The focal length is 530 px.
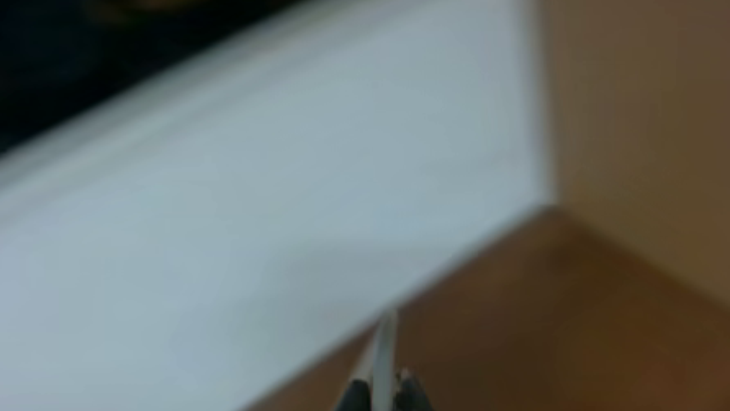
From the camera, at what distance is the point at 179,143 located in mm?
467

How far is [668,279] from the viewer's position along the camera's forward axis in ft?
2.07

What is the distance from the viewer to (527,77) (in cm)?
62.9

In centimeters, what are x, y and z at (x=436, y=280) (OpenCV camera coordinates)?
(9.4, 9.9, 69.4)

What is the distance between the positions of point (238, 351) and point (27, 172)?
275mm

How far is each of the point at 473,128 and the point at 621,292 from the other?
10.57 inches

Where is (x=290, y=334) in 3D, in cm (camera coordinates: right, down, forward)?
(-8.6, 15.0, 61.0)

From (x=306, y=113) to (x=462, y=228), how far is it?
0.884ft

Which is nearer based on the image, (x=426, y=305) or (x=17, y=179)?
(x=17, y=179)

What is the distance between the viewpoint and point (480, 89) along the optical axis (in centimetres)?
59.9

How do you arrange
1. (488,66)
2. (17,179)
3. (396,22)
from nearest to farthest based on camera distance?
(17,179) < (396,22) < (488,66)

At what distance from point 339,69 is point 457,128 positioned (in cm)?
16.5

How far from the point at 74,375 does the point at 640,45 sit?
2.097 feet

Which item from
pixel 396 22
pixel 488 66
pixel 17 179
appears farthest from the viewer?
pixel 488 66

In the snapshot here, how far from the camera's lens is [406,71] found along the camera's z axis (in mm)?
547

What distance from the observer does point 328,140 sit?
533mm

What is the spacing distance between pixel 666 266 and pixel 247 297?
49.9 cm

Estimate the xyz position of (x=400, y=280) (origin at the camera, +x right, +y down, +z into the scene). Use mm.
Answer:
(44, 95, 660)

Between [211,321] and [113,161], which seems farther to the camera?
[211,321]

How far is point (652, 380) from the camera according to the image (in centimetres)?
54.1

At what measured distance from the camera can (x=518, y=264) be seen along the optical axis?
2.336 feet

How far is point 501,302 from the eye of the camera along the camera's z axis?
2.200ft

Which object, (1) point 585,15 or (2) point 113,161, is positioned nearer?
(2) point 113,161
